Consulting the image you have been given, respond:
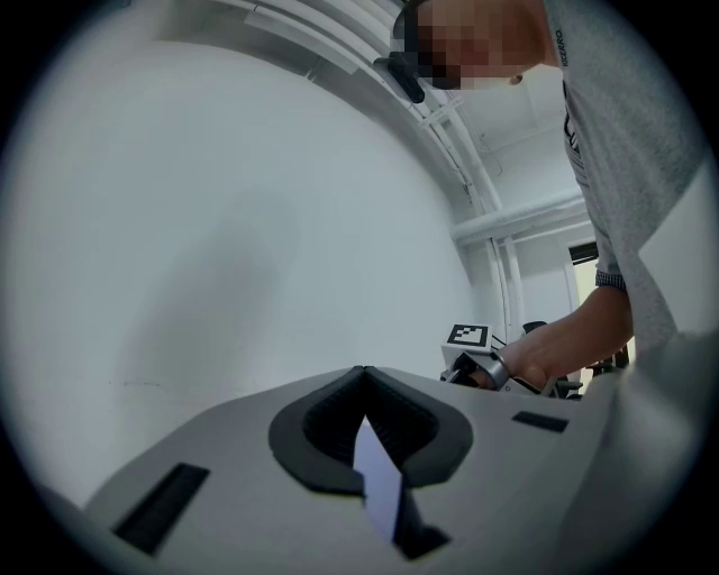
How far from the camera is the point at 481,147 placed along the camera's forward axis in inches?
60.61

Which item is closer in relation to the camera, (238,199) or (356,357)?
(238,199)

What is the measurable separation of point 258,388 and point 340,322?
11.39 inches

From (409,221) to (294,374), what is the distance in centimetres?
96.5

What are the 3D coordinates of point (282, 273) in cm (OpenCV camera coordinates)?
(-20.7, -2.9, 42.7)

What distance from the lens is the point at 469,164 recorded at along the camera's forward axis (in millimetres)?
1491

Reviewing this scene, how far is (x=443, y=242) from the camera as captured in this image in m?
1.32

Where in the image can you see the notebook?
(378, 484)

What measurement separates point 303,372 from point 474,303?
76.99 inches

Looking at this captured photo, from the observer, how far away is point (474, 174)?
149.2 cm

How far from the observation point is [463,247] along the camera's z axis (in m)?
1.76

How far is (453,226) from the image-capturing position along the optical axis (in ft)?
5.32

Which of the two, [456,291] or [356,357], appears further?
[456,291]

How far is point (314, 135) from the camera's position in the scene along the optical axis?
62.0 cm

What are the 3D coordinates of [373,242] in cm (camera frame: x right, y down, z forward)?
(5.5, -18.1, 71.0)

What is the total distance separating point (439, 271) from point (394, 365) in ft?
2.53

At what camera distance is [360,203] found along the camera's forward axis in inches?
27.89

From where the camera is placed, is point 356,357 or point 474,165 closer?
point 356,357
